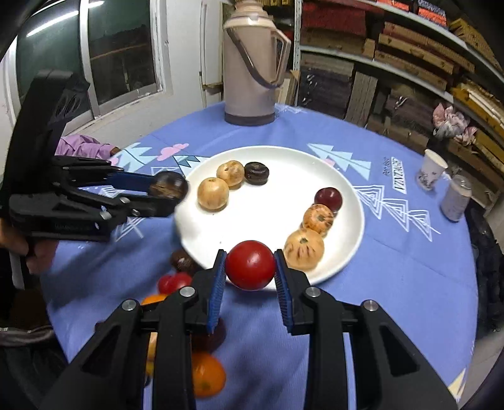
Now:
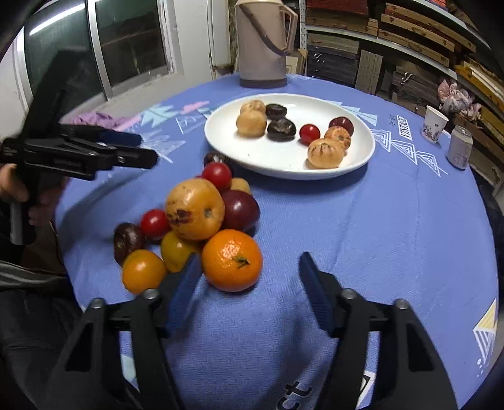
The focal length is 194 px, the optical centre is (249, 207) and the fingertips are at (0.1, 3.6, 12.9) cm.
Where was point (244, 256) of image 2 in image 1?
[208, 382]
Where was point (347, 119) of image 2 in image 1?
[336, 189]
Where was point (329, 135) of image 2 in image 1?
[309, 220]
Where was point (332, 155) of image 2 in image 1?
[310, 258]
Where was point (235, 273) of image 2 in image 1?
[202, 393]
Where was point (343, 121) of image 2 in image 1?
[331, 194]
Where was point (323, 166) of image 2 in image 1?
[299, 266]
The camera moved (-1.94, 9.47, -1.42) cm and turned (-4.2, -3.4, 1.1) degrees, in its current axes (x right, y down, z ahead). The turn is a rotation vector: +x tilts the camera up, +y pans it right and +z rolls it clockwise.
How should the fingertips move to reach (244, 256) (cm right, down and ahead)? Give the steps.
In image 1: (208, 382)
Lens distortion: too large to triangulate
Depth ≈ 12.4 cm
Right of the camera = (x − centre x) × depth / focal length = (244 − 249) × 12.4 / 194 = -0.3 cm
Down from the camera = (y − centre y) × depth / focal length = (256 − 207) × 12.4 / 194 = 3.1 cm
From the fingertips = (right, down, depth) − fingertips = (-0.3, 3.1, 12.4) − (0.1, 3.6, 12.9) = (-0.4, -0.5, -0.5) cm
Between the fingers? yes
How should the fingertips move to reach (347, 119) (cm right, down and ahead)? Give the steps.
In image 1: (336, 189)
Lens distortion: too large to triangulate
Depth ≈ 24.5 cm
Right of the camera ≈ 15.0 cm
Down from the camera ≈ -13.5 cm
From the fingertips = (right, down, depth) − fingertips = (15.0, -13.5, 24.5) − (0.1, 3.6, 12.9) = (14.9, -17.1, 11.6) cm
Between the fingers? no
